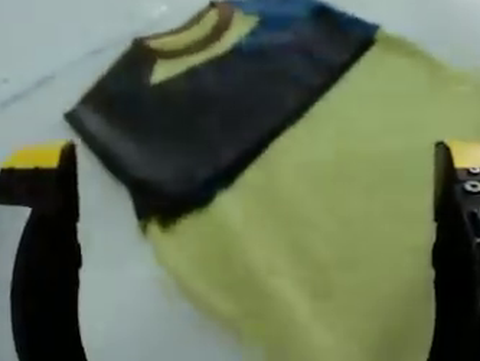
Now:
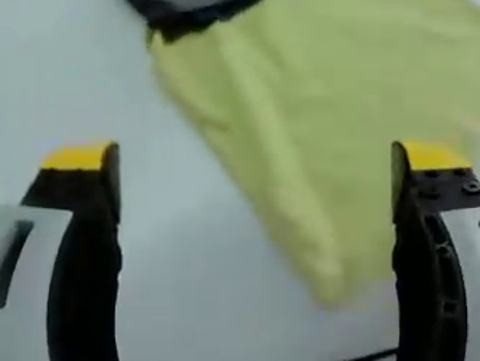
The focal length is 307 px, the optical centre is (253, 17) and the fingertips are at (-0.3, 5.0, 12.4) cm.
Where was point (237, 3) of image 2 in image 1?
[240, 163]
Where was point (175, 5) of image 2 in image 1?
[165, 185]
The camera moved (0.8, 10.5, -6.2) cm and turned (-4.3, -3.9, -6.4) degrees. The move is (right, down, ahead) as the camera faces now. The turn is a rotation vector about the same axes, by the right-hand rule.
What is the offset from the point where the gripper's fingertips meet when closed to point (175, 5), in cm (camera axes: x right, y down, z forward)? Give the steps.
In image 1: (165, 185)
Lens distortion: too large to triangulate
Depth ≈ 27.0 cm
Right of the camera ≈ -7.1 cm
Down from the camera ≈ -1.1 cm
From the fingertips = (right, down, depth) - fingertips = (-7.1, -1.1, 27.0) - (-0.3, 5.0, 12.4) = (-6.8, -6.1, 14.6) cm
Is that point where the fingertips would close? no
